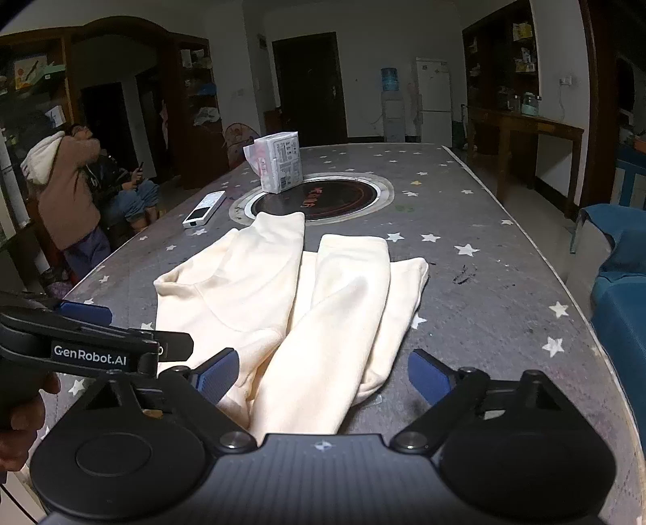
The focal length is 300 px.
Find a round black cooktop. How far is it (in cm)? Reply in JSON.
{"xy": [333, 197], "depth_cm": 54.4}
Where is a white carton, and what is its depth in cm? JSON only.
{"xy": [272, 155], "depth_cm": 55.9}
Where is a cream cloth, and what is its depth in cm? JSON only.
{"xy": [324, 321], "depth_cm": 21.7}
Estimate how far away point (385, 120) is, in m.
4.15
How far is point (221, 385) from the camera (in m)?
0.11
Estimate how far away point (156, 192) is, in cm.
187.2
